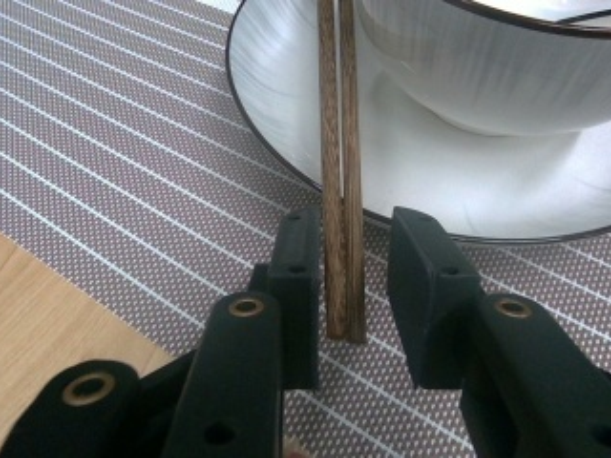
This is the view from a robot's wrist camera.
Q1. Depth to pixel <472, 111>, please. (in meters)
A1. 0.122 m.

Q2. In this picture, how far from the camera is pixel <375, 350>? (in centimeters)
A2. 12.9 cm.

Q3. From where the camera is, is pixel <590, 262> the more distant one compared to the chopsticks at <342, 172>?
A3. Yes.

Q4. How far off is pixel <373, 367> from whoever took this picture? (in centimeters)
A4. 12.6 cm.

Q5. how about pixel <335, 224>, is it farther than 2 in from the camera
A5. Yes.

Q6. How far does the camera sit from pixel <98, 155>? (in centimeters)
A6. 17.6 cm.

